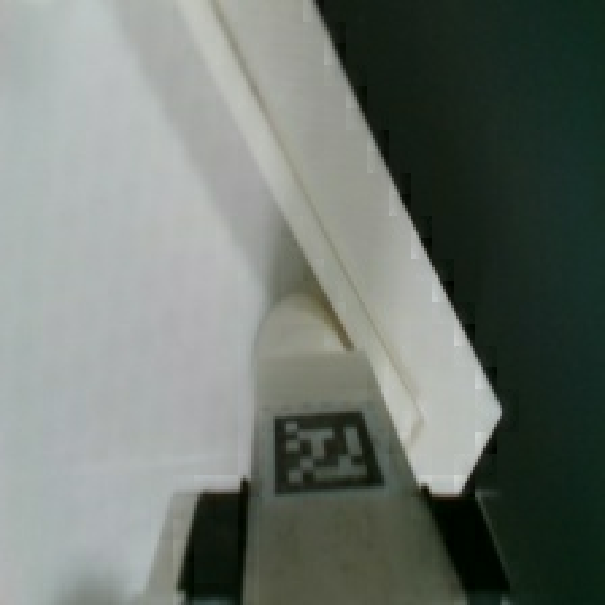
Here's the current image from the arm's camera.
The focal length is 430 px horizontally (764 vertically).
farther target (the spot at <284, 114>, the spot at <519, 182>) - The spot at <519, 182>
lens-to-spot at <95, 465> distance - 146 mm
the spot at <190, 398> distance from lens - 148 mm
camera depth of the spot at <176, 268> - 143 mm
